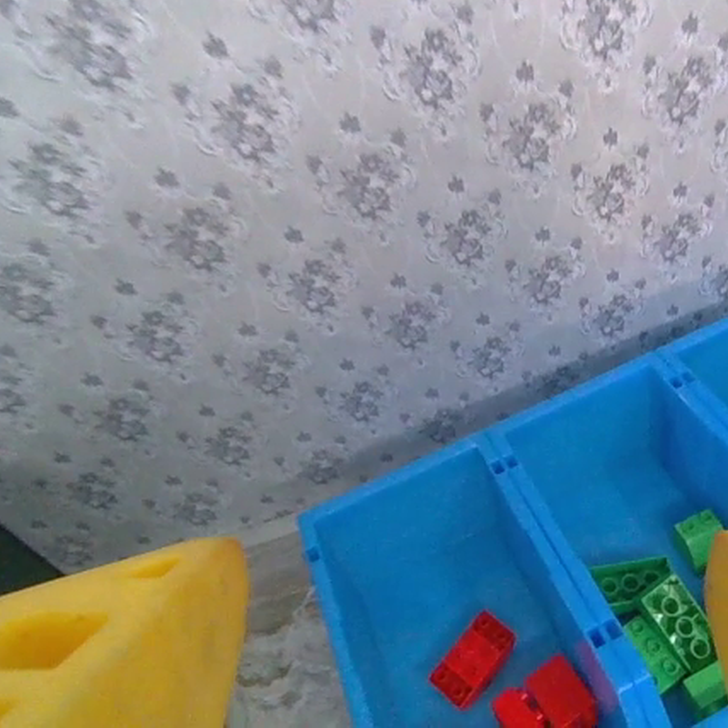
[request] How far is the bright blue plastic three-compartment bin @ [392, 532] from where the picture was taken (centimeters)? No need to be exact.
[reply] 52 cm.
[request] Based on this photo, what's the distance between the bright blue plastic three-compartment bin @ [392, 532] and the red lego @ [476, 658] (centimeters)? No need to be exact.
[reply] 11 cm.
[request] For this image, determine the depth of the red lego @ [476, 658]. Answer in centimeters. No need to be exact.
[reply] 48 cm.
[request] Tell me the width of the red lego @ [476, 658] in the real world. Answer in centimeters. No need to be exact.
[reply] 3 cm.
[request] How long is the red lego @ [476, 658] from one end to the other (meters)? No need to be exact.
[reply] 0.06 m.
